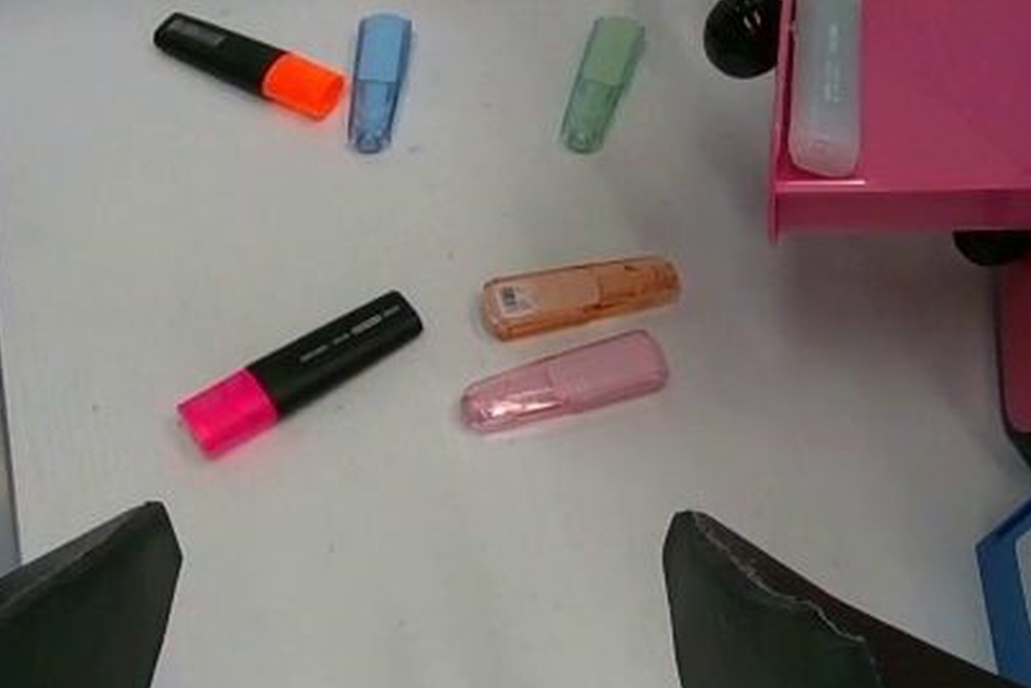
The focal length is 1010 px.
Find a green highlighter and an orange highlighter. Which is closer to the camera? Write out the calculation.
Green highlighter: pixel (610, 57), depth ≈ 49.2 cm
Orange highlighter: pixel (525, 305), depth ≈ 42.1 cm
Depths: 42.1 < 49.2
Answer: orange highlighter
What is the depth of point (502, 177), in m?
0.47
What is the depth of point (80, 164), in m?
0.48
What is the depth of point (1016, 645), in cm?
34.4
